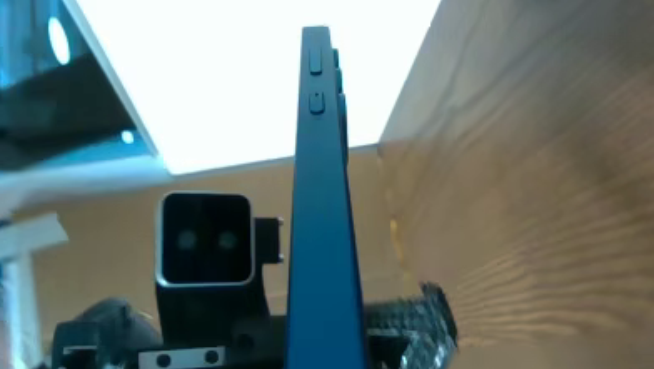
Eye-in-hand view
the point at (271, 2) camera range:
0.531 metres
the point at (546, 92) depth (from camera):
0.406 metres
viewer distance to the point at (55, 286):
0.876 metres
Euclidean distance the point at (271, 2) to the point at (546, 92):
0.271 metres
